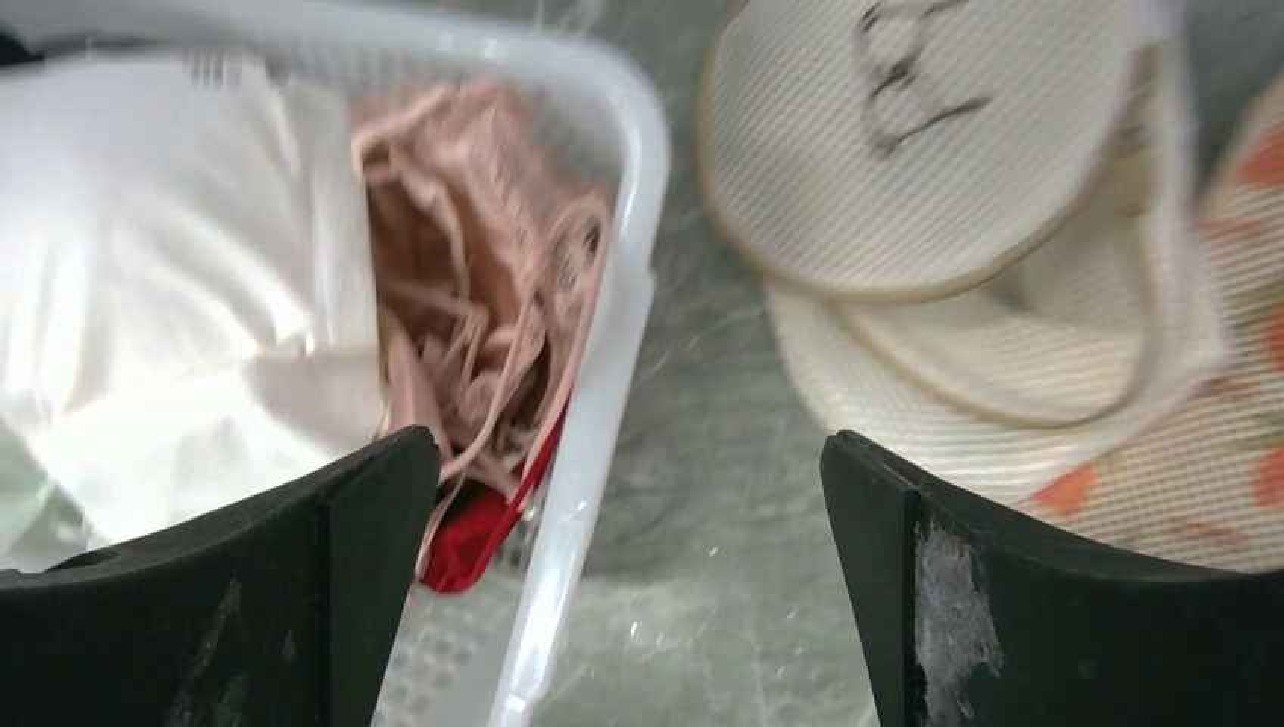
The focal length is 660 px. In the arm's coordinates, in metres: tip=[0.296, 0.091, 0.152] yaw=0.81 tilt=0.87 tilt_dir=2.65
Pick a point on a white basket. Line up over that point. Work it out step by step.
White basket: at (474, 652)
Spot straight below the gripper: (747, 389)
Gap right in the image ~ -0.125 m
Gap up in the image ~ -0.126 m
Image right, in the arm's axes = (cos(yaw), sin(yaw)) = (cos(0.81), sin(0.81)) = (0.689, 0.724)
Image up, in the arm's axes = (-sin(yaw), cos(yaw)) = (-0.724, 0.689)
Move = gap right * image right + gap up * image up = -0.125 * (0.689, 0.724) + (-0.126) * (-0.724, 0.689) = (0.005, -0.177) m
New position = tip + move = (0.296, 0.091) + (0.005, -0.177) = (0.301, -0.086) m
Distance to move = sqrt(0.005**2 + (-0.177)**2) = 0.177 m
Lined up before moving (within 0.02 m)? 0.177 >= 0.02, so no
